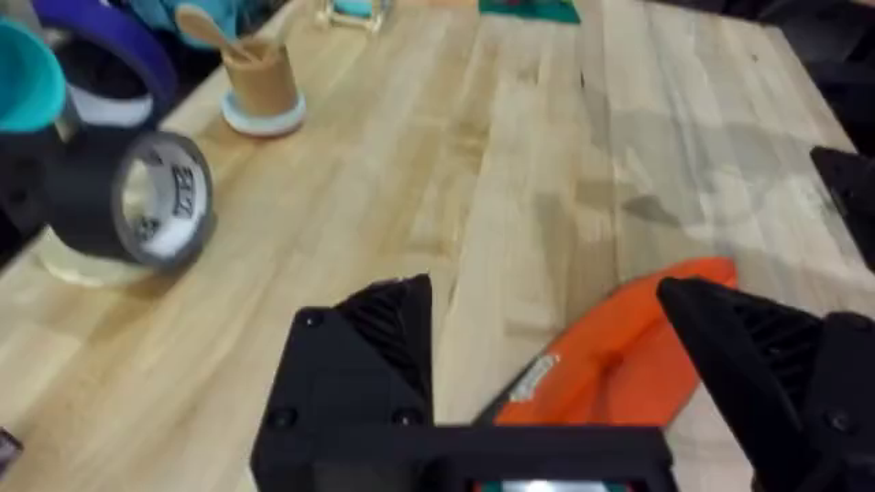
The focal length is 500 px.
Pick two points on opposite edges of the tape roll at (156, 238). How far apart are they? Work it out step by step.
Real span: about 7.9 cm
Opposite edges: (124, 260), (136, 133)
Apparent span = sqrt((136 - 124)^2 + (260 - 133)^2) = 128 px
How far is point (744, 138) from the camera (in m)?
0.60
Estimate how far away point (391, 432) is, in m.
0.10
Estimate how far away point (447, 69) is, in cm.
63.0
